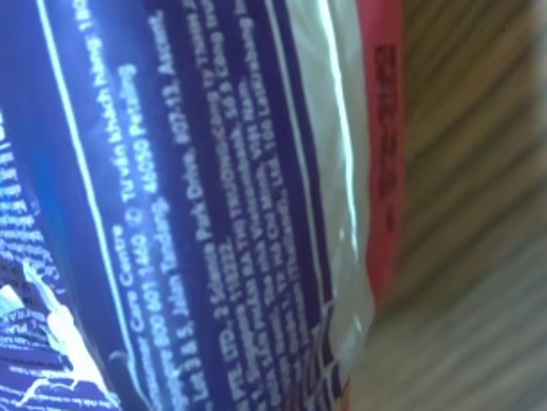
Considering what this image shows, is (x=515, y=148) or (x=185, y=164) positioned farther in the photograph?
(x=515, y=148)

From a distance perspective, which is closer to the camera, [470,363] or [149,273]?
[149,273]

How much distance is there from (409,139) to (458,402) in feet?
0.269

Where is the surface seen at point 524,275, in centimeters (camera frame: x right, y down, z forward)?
(6.7, 1.9, 16.2)

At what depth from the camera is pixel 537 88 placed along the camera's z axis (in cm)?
14.6

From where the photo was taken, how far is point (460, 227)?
164mm

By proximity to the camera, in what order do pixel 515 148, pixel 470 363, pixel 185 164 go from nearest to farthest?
pixel 185 164 < pixel 515 148 < pixel 470 363

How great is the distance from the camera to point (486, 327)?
0.171m

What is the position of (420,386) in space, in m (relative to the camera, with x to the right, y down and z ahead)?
(0.045, 0.056, 0.185)

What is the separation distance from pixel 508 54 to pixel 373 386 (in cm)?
10.9

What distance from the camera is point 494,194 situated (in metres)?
0.158

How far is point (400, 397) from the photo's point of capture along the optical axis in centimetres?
18.9

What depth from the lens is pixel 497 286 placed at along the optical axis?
166mm

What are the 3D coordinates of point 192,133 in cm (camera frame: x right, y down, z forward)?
(-0.7, -0.6, 5.0)

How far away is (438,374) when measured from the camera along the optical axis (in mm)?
181

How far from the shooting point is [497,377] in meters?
0.174

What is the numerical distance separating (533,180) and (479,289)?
1.36 inches

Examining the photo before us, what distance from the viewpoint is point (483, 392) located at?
0.177 meters

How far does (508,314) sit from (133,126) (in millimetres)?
146

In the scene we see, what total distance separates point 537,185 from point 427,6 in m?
0.054

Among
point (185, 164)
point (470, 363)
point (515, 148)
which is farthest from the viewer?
point (470, 363)

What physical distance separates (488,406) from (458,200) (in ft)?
0.210
